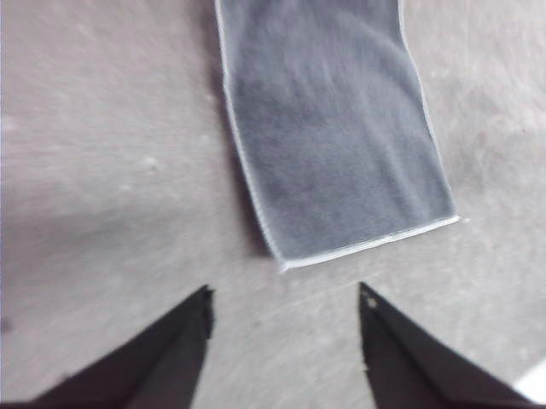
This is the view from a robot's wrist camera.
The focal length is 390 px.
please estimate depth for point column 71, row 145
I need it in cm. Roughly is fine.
23 centimeters
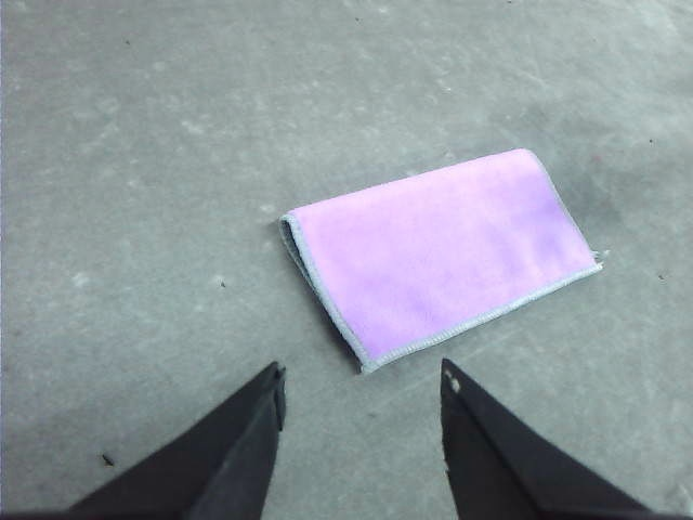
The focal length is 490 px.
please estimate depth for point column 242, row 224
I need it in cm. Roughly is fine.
34 centimeters
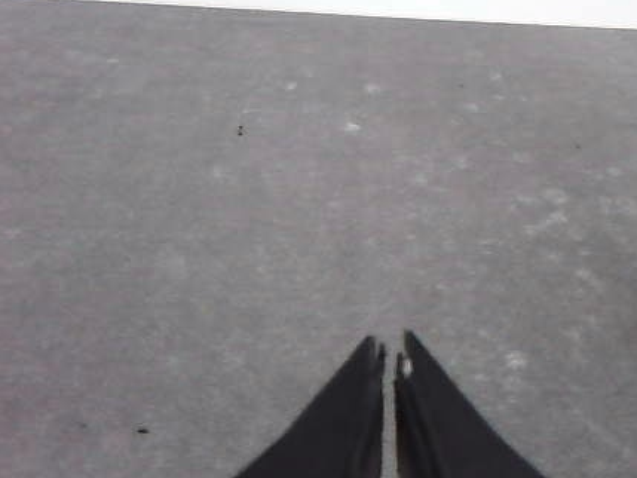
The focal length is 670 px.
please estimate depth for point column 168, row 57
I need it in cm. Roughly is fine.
58 centimeters
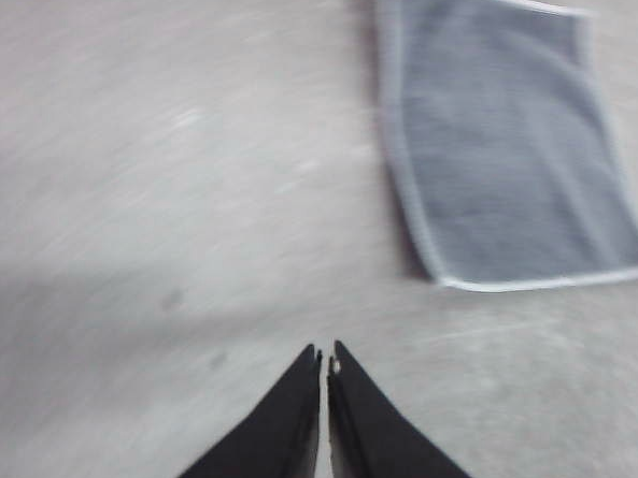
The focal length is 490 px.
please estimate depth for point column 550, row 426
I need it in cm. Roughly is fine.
31 centimeters
